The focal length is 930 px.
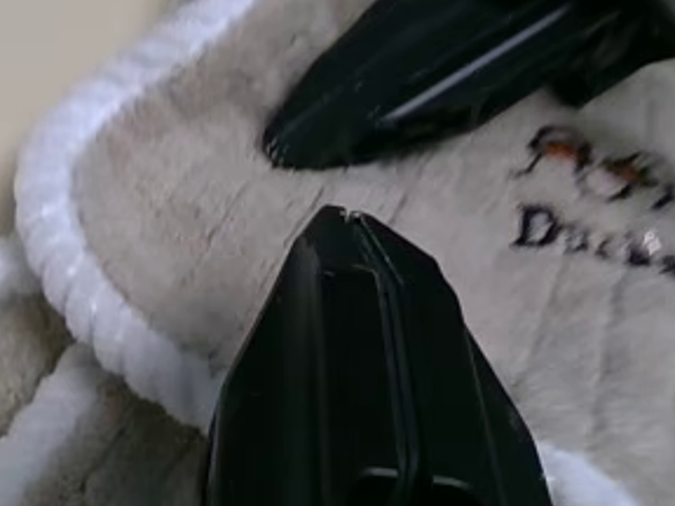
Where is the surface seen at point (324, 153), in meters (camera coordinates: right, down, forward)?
(-0.003, -0.022, 0.205)

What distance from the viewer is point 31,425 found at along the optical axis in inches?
6.44

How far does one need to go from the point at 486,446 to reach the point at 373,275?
2.6cm

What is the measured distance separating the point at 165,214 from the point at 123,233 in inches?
0.43

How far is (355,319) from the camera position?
100 millimetres

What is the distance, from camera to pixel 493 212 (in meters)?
0.225

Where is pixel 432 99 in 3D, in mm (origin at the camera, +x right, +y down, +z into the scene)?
(21, -34, 207)

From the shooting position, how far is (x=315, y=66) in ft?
0.693

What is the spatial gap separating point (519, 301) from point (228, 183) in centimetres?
6.9

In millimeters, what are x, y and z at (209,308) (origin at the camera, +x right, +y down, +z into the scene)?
(-25, 10, 177)

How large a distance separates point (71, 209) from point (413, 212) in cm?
7.9

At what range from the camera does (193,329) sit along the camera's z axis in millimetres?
173

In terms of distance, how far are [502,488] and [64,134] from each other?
0.129 meters

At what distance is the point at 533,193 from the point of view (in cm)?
23.3

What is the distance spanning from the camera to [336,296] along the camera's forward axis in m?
0.103

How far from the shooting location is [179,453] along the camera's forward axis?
16.7cm

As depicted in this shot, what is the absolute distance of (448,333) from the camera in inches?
4.05
